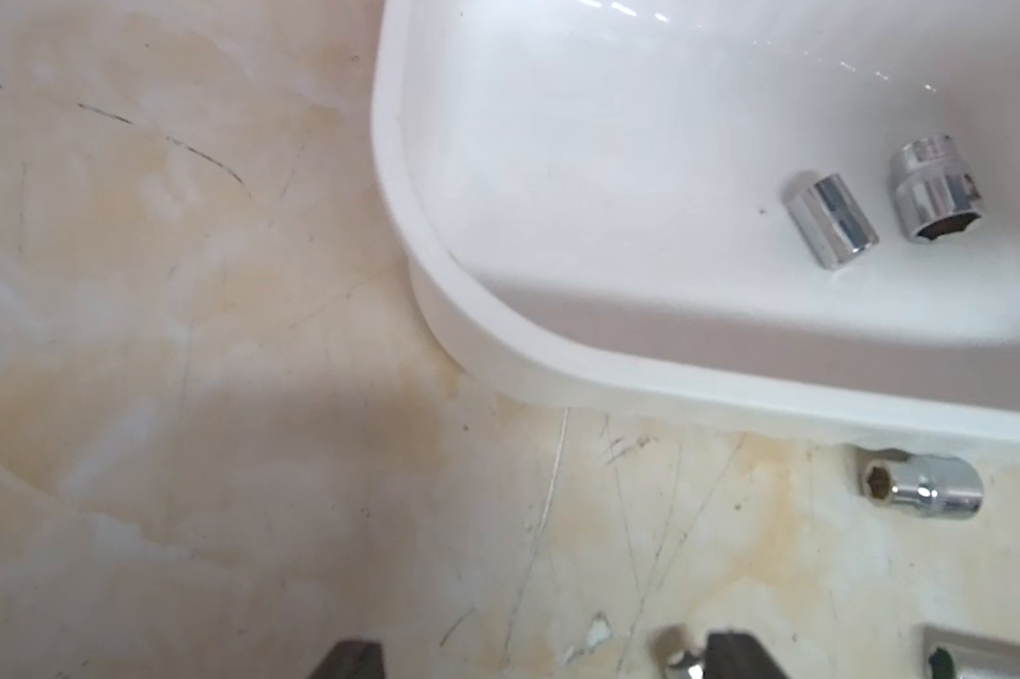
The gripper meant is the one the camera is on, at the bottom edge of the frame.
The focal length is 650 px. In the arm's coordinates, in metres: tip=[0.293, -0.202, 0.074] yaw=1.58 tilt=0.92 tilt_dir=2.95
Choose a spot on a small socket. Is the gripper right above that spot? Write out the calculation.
Small socket: pixel (682, 676)
Spot straight below the gripper: (469, 650)
Gap right in the picture ≈ 0.053 m
Gap up in the picture ≈ -0.006 m
Picture right, in the arm's axes = (cos(yaw), sin(yaw)) = (cos(1.58), sin(1.58)) = (-0.009, 1.000)
Picture up, in the arm's axes = (-sin(yaw), cos(yaw)) = (-1.000, -0.009)
Move = gap right × picture right + gap up × picture up = 0.053 × (-0.009, 1.000) + (-0.006) × (-1.000, -0.009) = (0.006, 0.053) m
Target = tip + move = (0.293, -0.202) + (0.006, 0.053) = (0.299, -0.149) m
Distance to move = √(0.006² + 0.053²) = 0.053 m
Lined up (within 0.02 m)? 0.053 ≥ 0.02, so no
